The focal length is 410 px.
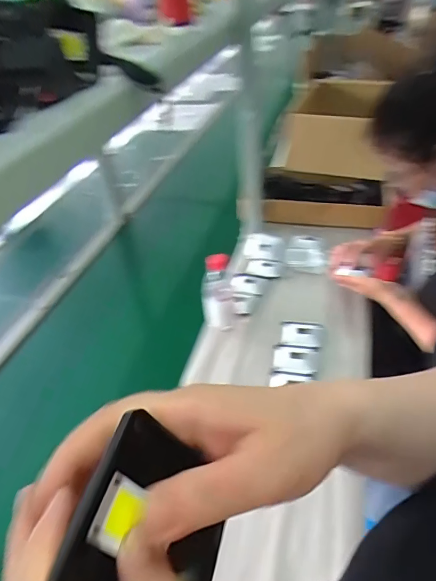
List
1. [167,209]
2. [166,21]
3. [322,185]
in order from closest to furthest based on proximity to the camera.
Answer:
[166,21] < [322,185] < [167,209]

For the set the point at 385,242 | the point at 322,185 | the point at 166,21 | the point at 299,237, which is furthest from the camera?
the point at 322,185

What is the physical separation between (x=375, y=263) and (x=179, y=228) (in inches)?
38.07

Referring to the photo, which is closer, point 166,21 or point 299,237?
point 166,21

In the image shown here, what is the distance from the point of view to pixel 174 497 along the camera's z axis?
0.488ft

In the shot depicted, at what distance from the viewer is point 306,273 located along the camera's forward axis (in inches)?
40.01

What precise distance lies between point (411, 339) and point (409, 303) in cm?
7.7

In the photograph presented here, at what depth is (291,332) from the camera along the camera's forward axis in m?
0.871

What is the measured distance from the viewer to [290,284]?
100.6 centimetres

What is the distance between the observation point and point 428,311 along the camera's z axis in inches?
31.33

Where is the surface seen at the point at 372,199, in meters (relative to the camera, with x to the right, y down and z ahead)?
(0.518, -0.304, 1.355)

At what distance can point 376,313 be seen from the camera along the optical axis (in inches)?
33.53

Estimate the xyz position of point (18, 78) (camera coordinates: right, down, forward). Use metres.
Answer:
(-0.171, -0.182, 0.348)

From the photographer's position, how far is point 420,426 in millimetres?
240

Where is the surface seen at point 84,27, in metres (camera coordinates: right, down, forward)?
(-0.135, -0.265, 0.409)

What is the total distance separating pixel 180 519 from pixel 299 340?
733 millimetres

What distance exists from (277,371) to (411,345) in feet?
0.922

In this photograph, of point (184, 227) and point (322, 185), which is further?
point (184, 227)

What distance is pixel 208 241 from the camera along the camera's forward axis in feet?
5.857

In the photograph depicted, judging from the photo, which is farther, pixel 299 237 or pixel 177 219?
pixel 177 219

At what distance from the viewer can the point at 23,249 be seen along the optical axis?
128.1 centimetres

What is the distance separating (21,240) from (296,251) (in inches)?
33.60

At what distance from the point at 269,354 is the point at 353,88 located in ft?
3.549
